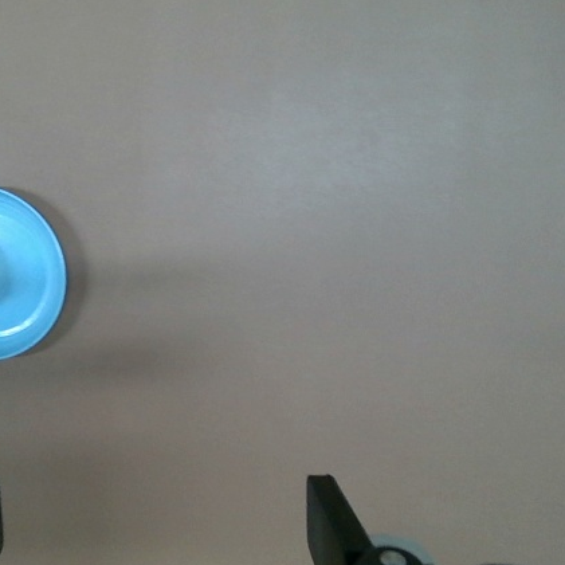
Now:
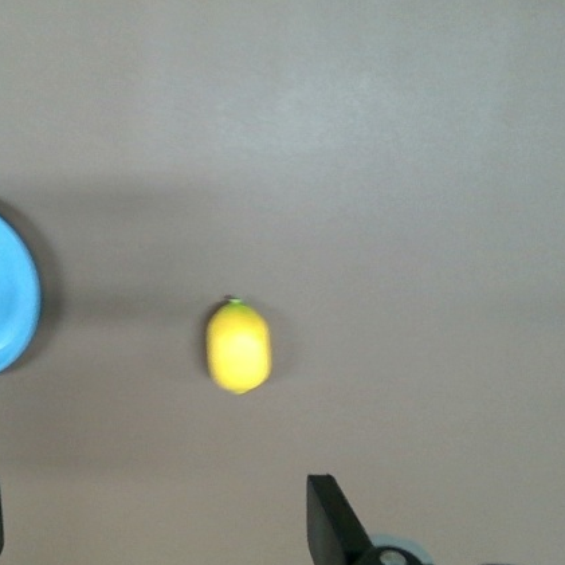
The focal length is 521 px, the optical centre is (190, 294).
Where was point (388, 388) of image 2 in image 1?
[390, 349]
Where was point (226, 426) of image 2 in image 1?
[240, 393]
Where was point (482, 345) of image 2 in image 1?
[475, 303]
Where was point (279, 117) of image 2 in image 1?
[272, 105]
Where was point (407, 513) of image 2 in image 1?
[419, 473]
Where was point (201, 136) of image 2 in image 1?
[204, 126]
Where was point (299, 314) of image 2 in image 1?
[302, 282]
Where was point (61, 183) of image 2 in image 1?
[83, 174]
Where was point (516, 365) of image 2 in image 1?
[509, 321]
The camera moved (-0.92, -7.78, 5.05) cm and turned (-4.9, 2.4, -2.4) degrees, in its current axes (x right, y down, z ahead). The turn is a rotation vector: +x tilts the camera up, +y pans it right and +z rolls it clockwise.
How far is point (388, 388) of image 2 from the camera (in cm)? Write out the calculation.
Match in image 1: (390, 349)
Lens distortion: small
Without the rotation = (390, 349) rotated by (4.9, -2.4, 2.4) degrees = (363, 311)
Parallax in y = 311 - 388 = -77 px
Pixels from centre = 311 - 294 = 17 px
Depth = (focal length * move down - pixels from centre * move ahead) / parallax = (521 * (-7.78) - 17 * 5.05) / (-77) = (-4053.38 - 85.85) / (-77) = -4139.23 / (-77) = 53.8 cm
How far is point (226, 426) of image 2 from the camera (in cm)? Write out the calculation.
Match in image 1: (240, 393)
Lens distortion: small
Without the rotation = (240, 393) rotated by (4.9, -2.4, 2.4) degrees = (214, 349)
Parallax in y = 349 - 426 = -77 px
Pixels from centre = 349 - 294 = 55 px
Depth = (focal length * move down - pixels from centre * move ahead) / parallax = (521 * (-7.78) - 55 * 5.05) / (-77) = (-4053.38 - 277.75) / (-77) = -4331.13 / (-77) = 56.2 cm
